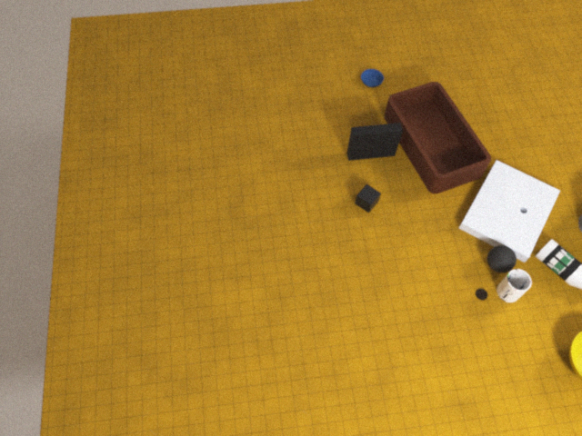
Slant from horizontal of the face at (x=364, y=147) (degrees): 90
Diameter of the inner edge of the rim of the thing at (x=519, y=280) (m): 0.04
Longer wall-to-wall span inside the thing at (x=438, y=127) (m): 0.21
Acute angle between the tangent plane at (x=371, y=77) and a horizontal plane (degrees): 2
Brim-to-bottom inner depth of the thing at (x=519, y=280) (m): 0.05
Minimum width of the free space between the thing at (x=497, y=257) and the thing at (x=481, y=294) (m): 0.04
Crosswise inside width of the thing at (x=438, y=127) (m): 0.11
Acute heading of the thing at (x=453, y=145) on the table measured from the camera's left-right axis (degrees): 68
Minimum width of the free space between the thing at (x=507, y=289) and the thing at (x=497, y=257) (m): 0.01
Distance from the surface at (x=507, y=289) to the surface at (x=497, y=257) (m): 0.06
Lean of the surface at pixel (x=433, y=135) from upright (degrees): 90
